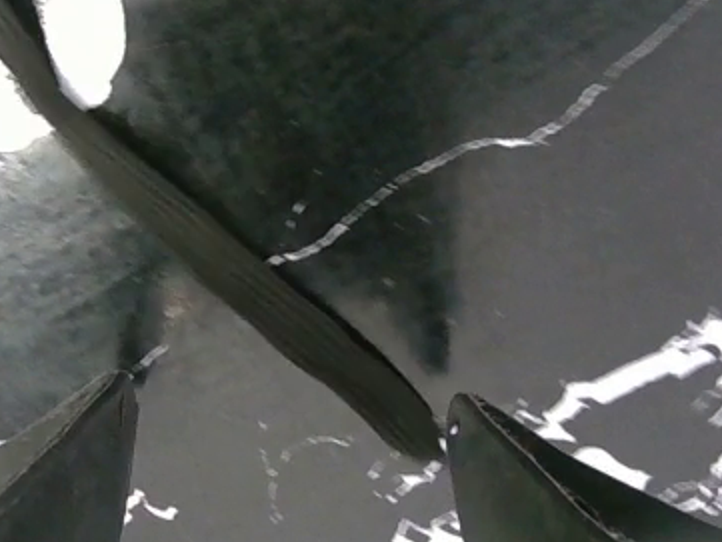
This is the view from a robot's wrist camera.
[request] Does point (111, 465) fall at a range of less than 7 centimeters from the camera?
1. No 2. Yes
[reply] 1. No
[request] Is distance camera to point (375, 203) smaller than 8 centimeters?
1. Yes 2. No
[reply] 2. No
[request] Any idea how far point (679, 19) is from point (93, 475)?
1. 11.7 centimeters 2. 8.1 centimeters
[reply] 1. 11.7 centimeters
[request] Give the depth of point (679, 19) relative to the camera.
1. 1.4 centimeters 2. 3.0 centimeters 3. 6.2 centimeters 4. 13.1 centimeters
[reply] 4. 13.1 centimeters
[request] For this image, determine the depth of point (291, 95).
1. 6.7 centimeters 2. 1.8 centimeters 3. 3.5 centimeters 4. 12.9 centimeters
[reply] 4. 12.9 centimeters
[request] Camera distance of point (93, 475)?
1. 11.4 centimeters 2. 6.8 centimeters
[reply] 1. 11.4 centimeters
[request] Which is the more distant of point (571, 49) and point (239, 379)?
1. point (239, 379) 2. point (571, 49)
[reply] 1. point (239, 379)
